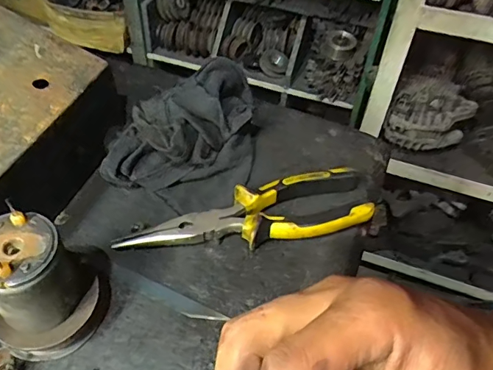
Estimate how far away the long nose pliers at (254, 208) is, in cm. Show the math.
Opposite edges: (115, 250), (375, 201)
Actual span parallel to the image plane: about 20.7 cm
Span in pixels = sqrt((375 - 115)^2 + (250 - 201)^2) = 265 px
Focal length: about 450 px
Distance = focal length * actual span / span in pixels = 450 * 20.7 / 265 = 35.2 cm
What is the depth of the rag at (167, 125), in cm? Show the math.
Opposite edges: (100, 165), (252, 165)
Actual span parallel to the image plane: about 13.5 cm
Span in pixels = 252 - 100 = 152 px
Distance = focal length * actual span / span in pixels = 450 * 13.5 / 152 = 40.0 cm
